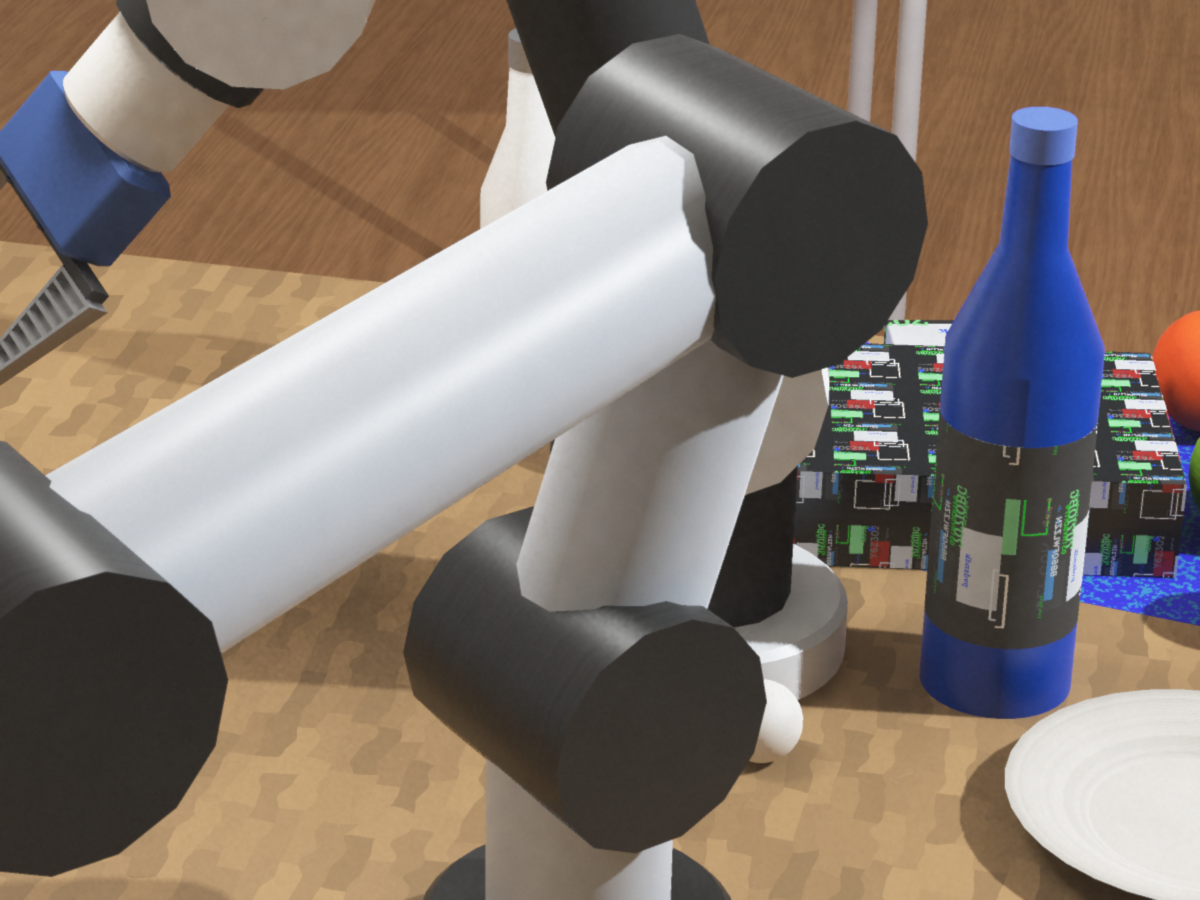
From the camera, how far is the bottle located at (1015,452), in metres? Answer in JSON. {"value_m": 1.53}
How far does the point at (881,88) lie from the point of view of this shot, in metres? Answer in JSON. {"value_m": 4.23}
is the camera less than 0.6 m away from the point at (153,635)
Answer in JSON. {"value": false}
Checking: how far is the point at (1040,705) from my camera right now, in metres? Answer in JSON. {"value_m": 1.60}
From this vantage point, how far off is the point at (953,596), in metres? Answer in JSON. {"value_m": 1.58}
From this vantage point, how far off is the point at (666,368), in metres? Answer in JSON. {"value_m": 1.26}
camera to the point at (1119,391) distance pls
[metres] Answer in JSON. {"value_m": 1.80}
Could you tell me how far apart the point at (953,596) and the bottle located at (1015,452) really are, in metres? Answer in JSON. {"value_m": 0.09}
